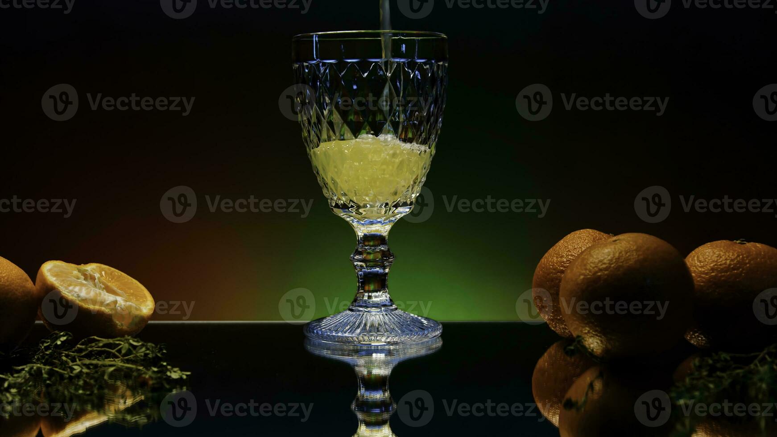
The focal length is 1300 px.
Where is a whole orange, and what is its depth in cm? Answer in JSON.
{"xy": [628, 296], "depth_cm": 63.6}
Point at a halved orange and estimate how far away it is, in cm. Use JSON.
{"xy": [92, 299], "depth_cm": 69.1}
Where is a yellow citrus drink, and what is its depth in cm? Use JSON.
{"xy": [370, 175], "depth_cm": 70.8}
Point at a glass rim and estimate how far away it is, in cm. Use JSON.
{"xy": [367, 35], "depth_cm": 69.6}
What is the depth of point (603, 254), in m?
0.65
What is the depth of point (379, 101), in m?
0.70
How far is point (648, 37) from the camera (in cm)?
82.2
